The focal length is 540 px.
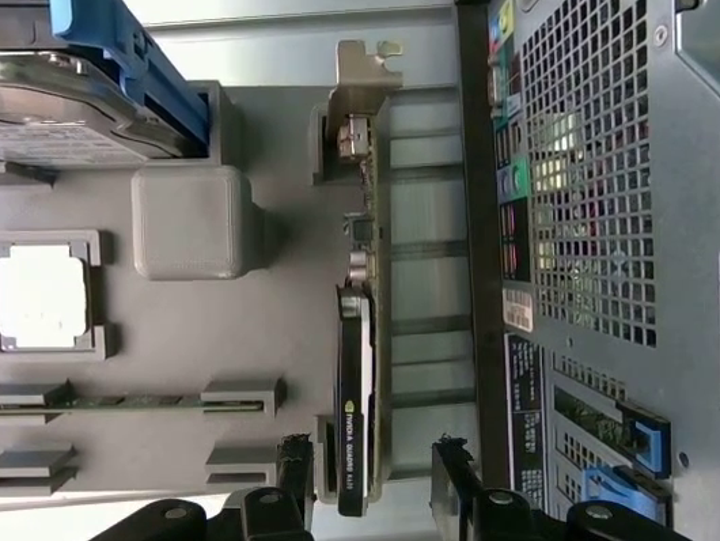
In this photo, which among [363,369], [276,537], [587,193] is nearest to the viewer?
[276,537]

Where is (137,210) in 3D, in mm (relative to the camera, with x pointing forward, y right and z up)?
(134, -56, 15)

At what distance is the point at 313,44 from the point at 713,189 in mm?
211

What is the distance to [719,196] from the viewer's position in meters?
0.12

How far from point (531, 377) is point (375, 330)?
10.9 centimetres

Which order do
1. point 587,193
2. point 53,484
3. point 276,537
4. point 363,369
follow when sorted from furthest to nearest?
point 53,484 > point 363,369 > point 587,193 > point 276,537

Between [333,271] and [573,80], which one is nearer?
[573,80]

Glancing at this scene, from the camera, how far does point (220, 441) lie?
0.28 metres

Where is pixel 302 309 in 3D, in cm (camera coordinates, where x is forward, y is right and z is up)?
(27.6, -3.0, -2.0)

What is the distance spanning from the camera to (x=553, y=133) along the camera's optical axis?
7.93 inches

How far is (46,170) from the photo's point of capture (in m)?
0.26

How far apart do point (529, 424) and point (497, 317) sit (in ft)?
0.19

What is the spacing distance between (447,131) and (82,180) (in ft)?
0.62

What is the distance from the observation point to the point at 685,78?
0.13 m

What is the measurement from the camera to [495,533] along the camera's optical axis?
8.9 centimetres

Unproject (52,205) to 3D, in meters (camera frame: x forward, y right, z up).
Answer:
(0.266, -0.156, 0.033)

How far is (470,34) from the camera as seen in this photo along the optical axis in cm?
26.3

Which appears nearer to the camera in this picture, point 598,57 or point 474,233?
point 598,57

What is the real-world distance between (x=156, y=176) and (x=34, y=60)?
3.7cm

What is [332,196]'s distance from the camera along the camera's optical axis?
275 mm

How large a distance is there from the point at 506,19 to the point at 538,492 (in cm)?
22.9

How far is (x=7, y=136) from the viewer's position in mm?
182

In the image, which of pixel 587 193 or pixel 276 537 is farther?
pixel 587 193
